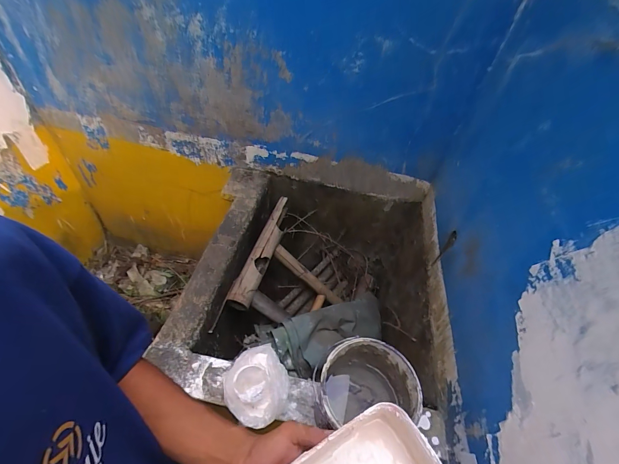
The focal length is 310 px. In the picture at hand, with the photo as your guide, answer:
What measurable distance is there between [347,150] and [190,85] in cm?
59.8

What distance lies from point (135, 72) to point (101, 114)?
0.280m

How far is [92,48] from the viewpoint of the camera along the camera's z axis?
1025mm

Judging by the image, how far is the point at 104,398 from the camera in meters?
0.272

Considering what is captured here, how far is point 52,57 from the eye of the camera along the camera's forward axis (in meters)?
1.080

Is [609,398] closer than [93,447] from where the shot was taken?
No

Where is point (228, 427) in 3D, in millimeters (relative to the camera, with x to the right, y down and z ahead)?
(-96, 235, 369)

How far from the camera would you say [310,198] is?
132.0 cm

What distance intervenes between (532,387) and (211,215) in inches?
58.34

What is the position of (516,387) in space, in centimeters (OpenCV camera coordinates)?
(33.6, 25.2, 50.0)

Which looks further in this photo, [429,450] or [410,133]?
[410,133]

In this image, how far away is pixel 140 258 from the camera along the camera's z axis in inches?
72.73

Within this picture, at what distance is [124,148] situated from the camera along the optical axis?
1.330 meters

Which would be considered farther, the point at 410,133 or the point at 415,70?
the point at 410,133

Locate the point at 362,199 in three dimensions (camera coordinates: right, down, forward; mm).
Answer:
(222, -136, 1288)

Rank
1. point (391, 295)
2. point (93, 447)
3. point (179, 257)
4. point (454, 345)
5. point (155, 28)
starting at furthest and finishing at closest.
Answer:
point (179, 257) → point (391, 295) → point (155, 28) → point (454, 345) → point (93, 447)

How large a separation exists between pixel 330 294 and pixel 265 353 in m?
0.709

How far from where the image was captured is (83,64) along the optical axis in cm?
107.2

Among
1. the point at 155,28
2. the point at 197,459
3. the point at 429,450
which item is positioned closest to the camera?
the point at 429,450

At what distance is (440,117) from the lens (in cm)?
103.4

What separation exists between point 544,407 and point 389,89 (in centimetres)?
93.4

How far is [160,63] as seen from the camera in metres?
1.014

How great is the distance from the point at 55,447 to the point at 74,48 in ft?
4.197
